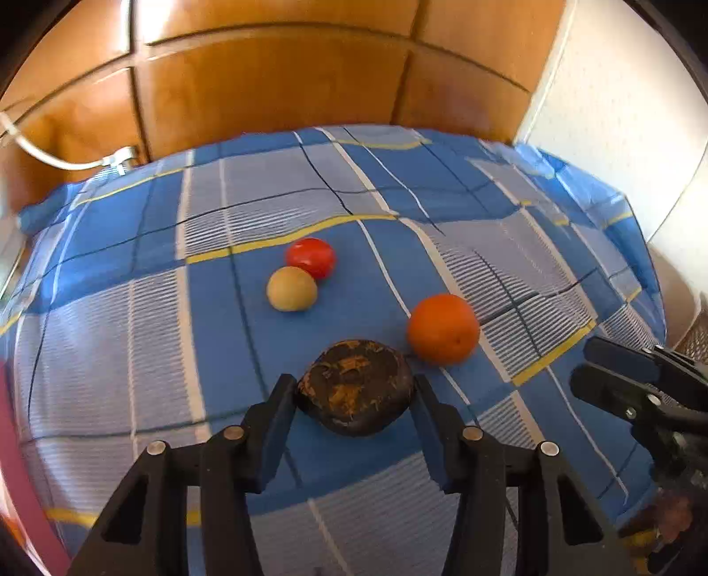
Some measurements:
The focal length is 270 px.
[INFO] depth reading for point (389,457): 11.4 cm
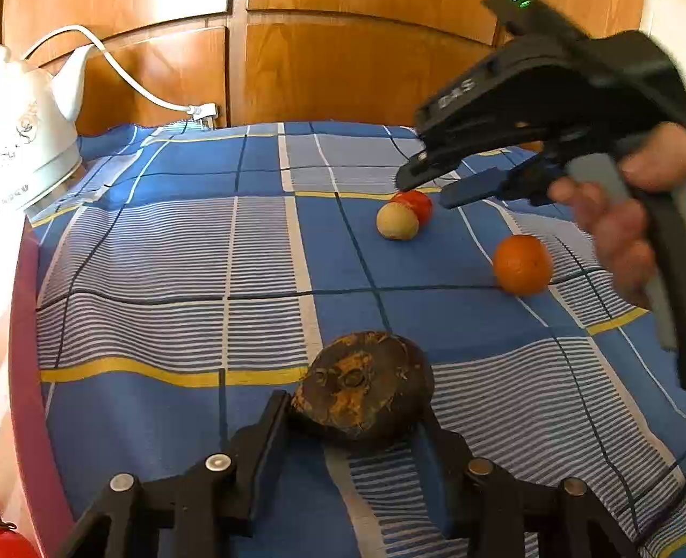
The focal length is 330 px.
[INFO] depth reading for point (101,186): 24.0 cm
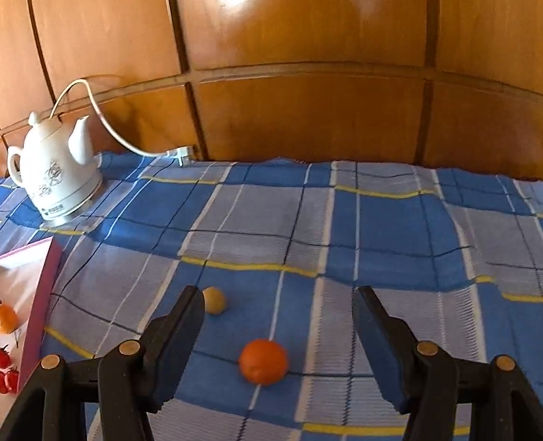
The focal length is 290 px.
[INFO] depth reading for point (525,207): 32.5 cm
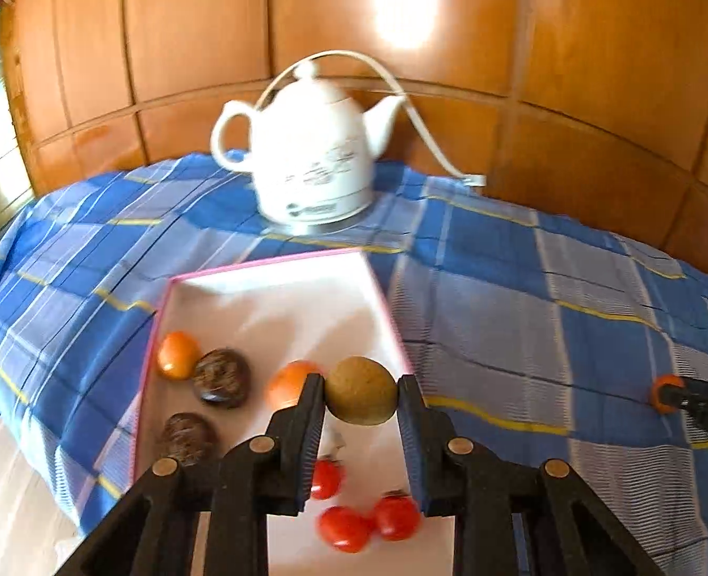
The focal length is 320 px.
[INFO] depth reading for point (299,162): 31.8 cm
